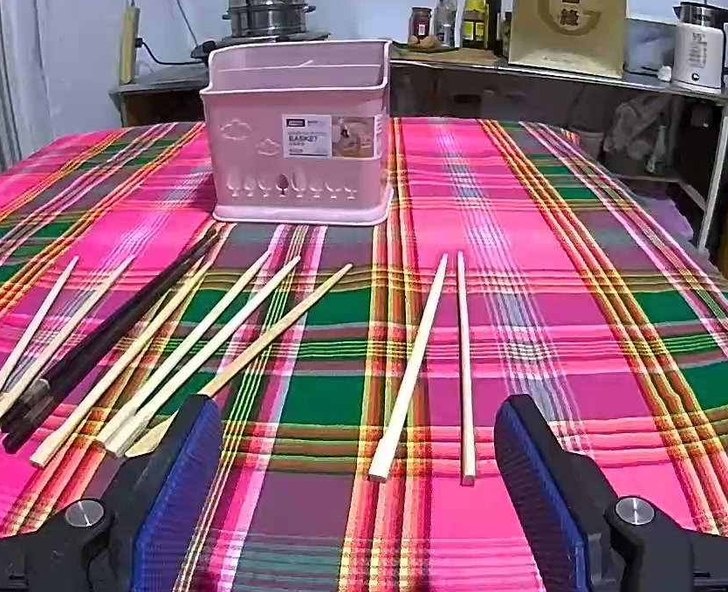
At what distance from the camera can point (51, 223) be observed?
443mm

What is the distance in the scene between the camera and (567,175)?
20.58 inches

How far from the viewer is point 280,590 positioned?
0.165 metres

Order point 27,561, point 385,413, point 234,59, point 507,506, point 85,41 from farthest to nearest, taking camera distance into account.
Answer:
1. point 85,41
2. point 234,59
3. point 385,413
4. point 507,506
5. point 27,561

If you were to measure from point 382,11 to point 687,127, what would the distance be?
1.083 m

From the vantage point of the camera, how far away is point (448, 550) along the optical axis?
17.9 cm

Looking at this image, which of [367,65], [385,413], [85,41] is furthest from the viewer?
[85,41]

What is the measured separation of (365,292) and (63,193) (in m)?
0.398

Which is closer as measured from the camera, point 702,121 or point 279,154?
point 279,154

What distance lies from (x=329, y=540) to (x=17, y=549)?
0.136m

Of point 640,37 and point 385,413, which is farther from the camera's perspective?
point 640,37

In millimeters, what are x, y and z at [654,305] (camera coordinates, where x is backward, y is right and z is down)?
(-312, 188, 8)

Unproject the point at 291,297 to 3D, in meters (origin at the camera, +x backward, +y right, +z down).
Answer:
(-0.331, -0.045, 0.001)

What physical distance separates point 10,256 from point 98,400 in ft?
0.768

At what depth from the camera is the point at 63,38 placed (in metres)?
1.129

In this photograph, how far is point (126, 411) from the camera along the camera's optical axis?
0.237 metres

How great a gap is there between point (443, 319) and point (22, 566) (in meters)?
0.266

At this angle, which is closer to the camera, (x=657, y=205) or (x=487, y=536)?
(x=487, y=536)

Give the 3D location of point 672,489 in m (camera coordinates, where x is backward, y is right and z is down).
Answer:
(-0.191, 0.131, 0.083)

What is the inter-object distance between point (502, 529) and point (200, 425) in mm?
134

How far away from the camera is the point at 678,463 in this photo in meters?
0.202

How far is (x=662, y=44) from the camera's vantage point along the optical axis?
1276 mm

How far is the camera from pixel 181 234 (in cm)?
41.2
